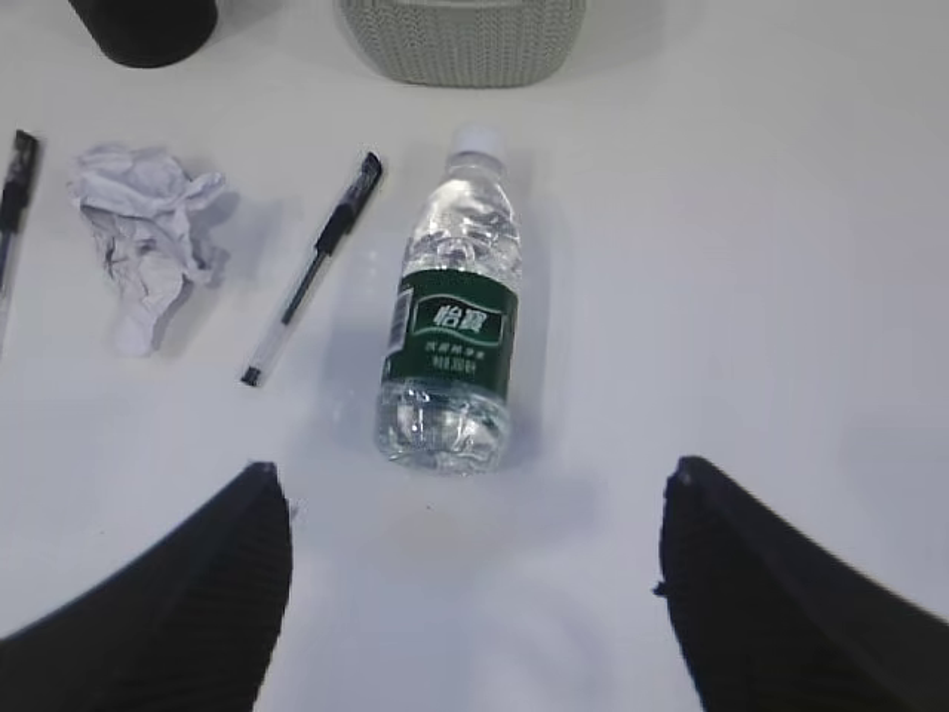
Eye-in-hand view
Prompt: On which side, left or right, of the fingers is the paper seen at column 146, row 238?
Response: left

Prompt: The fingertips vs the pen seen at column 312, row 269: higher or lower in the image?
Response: lower

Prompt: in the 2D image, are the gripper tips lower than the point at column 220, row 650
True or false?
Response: false

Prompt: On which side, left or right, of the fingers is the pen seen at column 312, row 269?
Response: left

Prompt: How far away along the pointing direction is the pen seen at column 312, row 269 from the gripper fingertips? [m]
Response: approx. 0.279 m

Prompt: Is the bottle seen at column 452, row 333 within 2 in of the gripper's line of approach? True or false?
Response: false

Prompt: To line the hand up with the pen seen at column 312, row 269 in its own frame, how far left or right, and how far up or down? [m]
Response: 0.082 m to the left, then 0.062 m down

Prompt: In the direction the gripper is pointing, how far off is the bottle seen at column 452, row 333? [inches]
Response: approx. 7.7 in

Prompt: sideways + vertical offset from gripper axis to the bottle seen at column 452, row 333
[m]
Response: 0.004 m to the left, then 0.063 m down

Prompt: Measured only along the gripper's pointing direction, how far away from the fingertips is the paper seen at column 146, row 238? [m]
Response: approx. 0.256 m

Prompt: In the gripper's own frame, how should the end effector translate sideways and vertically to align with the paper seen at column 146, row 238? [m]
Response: 0.157 m to the left, then 0.037 m down

